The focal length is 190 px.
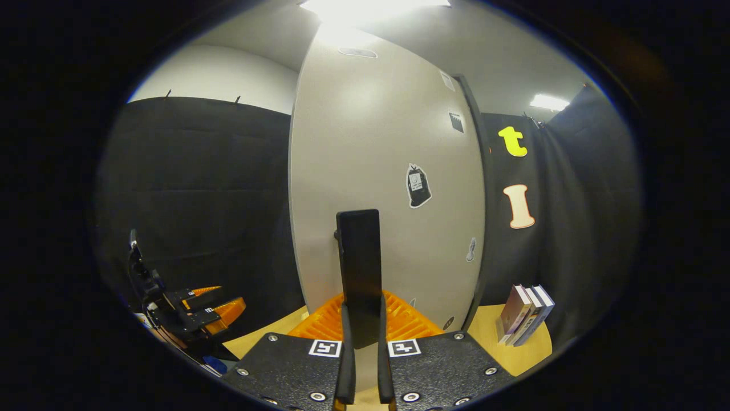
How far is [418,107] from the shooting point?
19.8 cm

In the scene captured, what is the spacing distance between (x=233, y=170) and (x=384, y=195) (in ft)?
2.445

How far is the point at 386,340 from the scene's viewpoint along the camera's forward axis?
7.7 cm

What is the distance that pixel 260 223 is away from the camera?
0.699m

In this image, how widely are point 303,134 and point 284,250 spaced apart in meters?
0.784

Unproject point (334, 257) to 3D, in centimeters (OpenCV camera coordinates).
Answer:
(-2.6, 4.5, 14.5)

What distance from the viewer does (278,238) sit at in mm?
758

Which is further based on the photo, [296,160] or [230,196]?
[230,196]

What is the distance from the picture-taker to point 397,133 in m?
0.179

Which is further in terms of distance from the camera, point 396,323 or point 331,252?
point 331,252

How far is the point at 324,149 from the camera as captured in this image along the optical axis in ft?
0.453

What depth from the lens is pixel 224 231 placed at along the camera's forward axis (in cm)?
57.0

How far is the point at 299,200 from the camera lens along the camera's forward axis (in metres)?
0.128

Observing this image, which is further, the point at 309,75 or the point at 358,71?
the point at 358,71

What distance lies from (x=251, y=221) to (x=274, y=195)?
171mm

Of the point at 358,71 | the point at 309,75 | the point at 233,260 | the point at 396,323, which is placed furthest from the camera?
the point at 233,260

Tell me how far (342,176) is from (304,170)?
0.033 meters

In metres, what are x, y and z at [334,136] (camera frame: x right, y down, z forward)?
(-0.027, -0.071, 0.143)

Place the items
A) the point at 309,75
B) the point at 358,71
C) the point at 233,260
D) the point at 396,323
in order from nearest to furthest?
the point at 396,323 < the point at 309,75 < the point at 358,71 < the point at 233,260

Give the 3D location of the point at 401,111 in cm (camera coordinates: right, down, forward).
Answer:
(4.1, -13.0, 18.2)

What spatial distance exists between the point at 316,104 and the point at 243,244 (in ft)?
2.423

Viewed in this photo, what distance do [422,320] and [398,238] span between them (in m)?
0.100

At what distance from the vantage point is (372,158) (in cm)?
16.3
